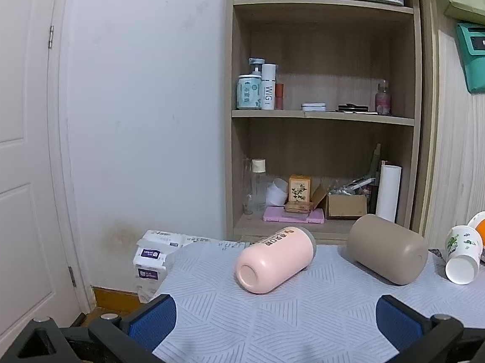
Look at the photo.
Which appears later when sweeping across the photo from right to left, the taupe cup at x=388, y=249 or the white leaf-print paper cup at x=462, y=254?
Answer: the taupe cup
If the pink cup at x=275, y=259 and the taupe cup at x=388, y=249 were packed into a tray keeping their left-to-right order from the photo, which end would the taupe cup at x=388, y=249 go in, left or right?
Answer: right
Which edge of the photo, left or right, is the white leaf-print paper cup at x=462, y=254 farther from?
Answer: left
